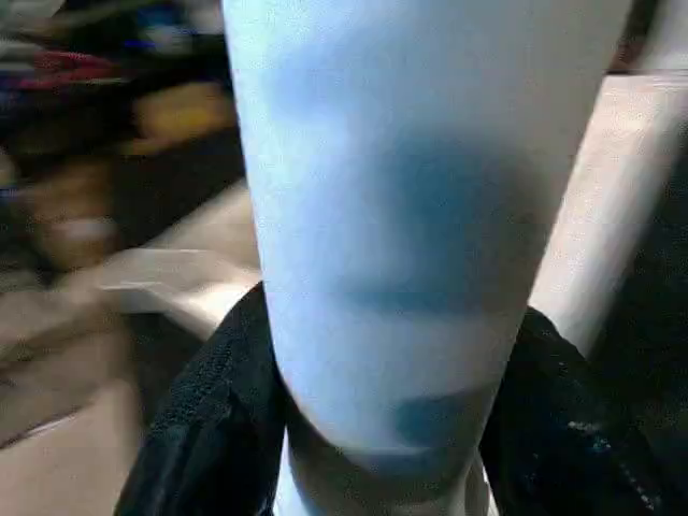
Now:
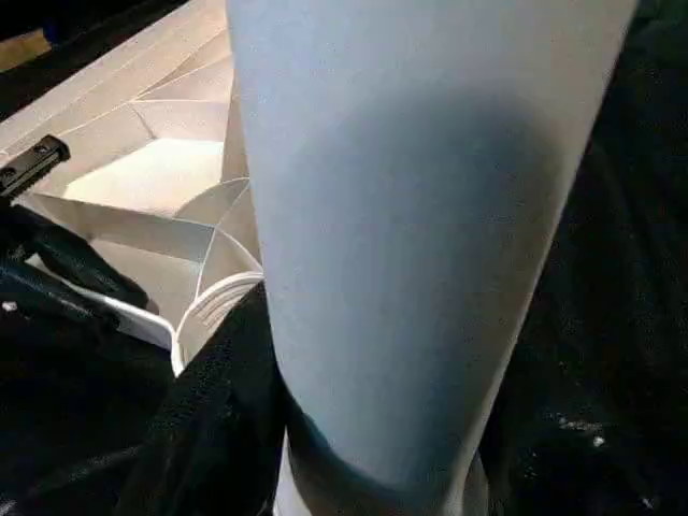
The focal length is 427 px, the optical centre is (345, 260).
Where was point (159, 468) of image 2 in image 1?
on the gripper
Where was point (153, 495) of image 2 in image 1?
on the gripper
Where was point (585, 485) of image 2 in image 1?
on the gripper
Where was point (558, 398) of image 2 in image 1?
on the gripper
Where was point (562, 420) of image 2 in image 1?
on the gripper
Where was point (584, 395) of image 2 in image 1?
on the gripper
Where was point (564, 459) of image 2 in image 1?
on the gripper
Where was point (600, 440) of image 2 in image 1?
on the gripper
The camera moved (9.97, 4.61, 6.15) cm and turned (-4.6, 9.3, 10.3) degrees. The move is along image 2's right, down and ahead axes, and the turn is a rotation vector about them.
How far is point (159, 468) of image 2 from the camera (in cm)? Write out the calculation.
Same point in image 1: it moves with the camera, so can't triangulate
Estimated depth ≈ 5.3 cm
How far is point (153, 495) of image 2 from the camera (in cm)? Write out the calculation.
Same point in image 1: it moves with the camera, so can't triangulate
Estimated depth ≈ 5.1 cm
